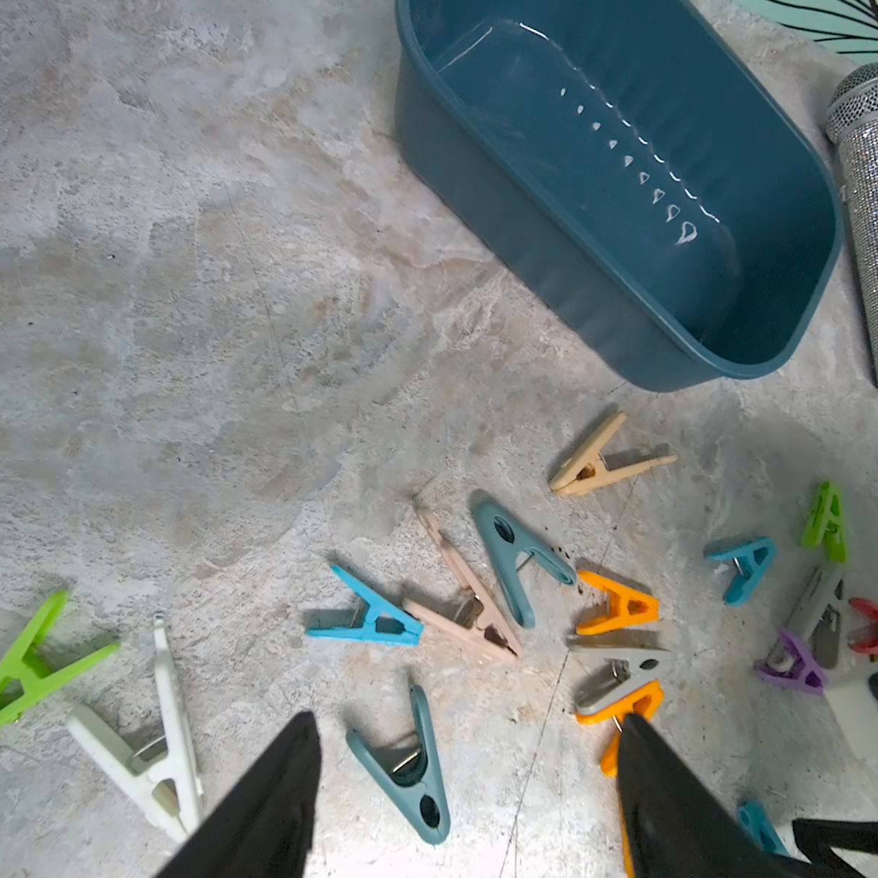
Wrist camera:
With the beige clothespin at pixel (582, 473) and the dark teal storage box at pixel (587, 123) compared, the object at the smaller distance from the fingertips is the beige clothespin.
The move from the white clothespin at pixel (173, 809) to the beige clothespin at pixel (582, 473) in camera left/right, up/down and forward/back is 170 mm right, 113 mm up and 76 mm forward.
